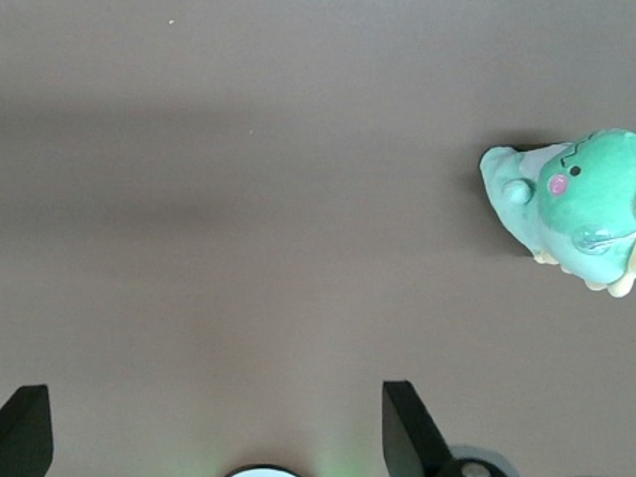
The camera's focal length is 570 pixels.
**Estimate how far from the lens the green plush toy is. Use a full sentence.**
From the viewpoint of this photo, the green plush toy is 42.6 centimetres away.

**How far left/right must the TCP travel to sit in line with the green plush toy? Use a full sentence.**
Measured sideways from the fingers, the position of the green plush toy is 27.3 centimetres to the right.

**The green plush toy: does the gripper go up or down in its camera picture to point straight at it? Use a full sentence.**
To point straight at the green plush toy, the robot's hand shifts in its camera picture up.

